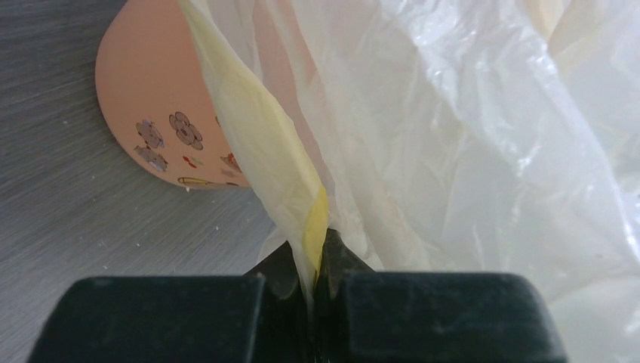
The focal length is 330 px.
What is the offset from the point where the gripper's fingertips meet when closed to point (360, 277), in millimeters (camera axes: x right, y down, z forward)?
(7, -8, -114)

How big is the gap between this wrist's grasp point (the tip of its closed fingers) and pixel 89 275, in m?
0.262

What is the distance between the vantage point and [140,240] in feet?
1.090

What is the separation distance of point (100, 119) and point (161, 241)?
13.6 cm

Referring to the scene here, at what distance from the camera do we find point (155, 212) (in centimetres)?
34.7

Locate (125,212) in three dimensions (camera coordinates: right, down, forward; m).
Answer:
(-0.193, 0.029, 0.323)

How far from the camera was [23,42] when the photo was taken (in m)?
0.270

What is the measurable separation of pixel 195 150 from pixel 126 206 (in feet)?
0.448

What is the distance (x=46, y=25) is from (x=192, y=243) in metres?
0.246

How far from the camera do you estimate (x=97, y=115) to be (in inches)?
12.16

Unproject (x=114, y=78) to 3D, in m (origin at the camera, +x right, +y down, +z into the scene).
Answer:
(-0.169, -0.087, 0.266)

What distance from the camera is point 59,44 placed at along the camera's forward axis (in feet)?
0.948

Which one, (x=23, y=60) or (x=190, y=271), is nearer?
(x=23, y=60)

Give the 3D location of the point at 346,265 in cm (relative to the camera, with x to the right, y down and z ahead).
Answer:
(0.7, 2.2, 8.8)

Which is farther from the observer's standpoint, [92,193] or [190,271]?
[190,271]

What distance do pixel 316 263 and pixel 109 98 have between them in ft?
0.923

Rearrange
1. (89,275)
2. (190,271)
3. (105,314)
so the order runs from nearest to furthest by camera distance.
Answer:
(105,314)
(89,275)
(190,271)

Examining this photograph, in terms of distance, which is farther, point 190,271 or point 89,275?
point 190,271

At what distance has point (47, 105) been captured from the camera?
10.99 inches

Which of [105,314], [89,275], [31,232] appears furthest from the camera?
[89,275]

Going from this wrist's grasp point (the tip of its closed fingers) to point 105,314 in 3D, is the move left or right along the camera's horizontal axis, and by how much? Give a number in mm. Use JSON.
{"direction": "left", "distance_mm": 18}

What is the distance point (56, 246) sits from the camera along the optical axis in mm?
277

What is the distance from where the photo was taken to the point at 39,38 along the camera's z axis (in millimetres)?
279

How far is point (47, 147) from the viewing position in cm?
27.7

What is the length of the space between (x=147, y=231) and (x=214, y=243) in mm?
85

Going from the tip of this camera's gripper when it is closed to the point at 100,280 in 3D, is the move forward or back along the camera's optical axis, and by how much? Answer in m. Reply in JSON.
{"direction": "back", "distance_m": 0.116}

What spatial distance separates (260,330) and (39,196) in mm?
326
